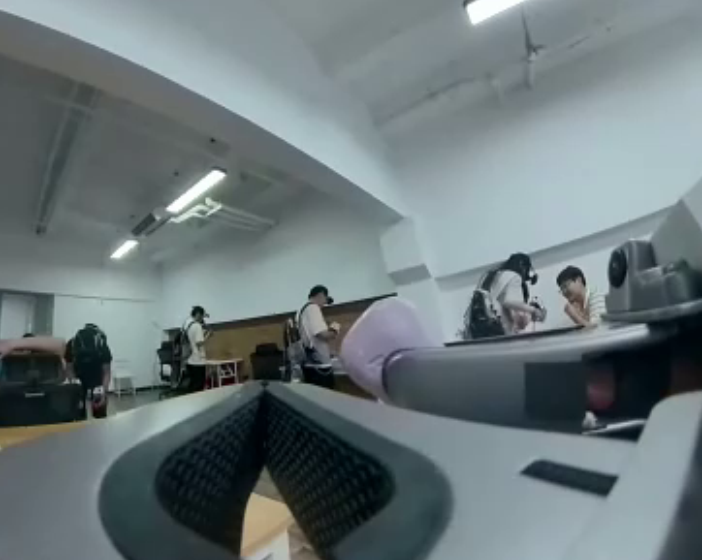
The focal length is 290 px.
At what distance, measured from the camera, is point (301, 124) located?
1.676 m

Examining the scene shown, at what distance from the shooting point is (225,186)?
3.703m

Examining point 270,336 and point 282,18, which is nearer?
point 282,18

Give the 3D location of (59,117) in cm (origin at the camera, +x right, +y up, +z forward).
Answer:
(-300.2, 174.6, 179.1)

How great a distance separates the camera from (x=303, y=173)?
1.833 m

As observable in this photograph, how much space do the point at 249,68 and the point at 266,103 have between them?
0.820 ft

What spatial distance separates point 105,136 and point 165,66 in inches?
100.63

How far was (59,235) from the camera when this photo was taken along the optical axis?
3948 millimetres

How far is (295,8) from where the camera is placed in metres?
1.721

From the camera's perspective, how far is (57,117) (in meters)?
1.781

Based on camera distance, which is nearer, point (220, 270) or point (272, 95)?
point (272, 95)

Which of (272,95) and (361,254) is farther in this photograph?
(361,254)

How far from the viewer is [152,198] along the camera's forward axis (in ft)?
12.328

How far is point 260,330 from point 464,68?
4.281 meters

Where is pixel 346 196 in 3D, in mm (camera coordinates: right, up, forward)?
(-22, 665, 2325)

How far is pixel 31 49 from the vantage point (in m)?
0.420

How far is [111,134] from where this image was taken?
2279mm

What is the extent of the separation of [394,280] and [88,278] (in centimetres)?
593.0

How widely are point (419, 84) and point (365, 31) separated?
0.838 m

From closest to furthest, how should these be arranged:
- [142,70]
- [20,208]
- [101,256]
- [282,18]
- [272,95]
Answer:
[142,70] → [272,95] → [282,18] → [20,208] → [101,256]

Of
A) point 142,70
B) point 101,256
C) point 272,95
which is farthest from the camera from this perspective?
point 101,256

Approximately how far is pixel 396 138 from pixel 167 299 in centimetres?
564.4

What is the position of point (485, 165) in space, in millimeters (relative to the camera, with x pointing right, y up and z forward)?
(1419, 1113, 2911)
